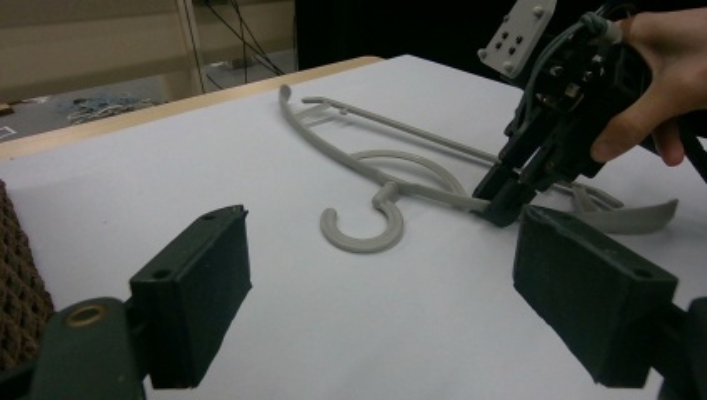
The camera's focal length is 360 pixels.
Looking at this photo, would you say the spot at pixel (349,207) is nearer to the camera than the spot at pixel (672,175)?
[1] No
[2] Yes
2
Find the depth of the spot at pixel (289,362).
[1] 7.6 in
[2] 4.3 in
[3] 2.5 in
1
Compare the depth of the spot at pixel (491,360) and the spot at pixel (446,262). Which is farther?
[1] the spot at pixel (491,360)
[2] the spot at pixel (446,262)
2
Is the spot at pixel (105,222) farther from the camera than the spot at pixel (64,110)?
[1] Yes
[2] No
2
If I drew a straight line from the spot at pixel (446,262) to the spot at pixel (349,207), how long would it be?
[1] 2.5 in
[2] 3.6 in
2
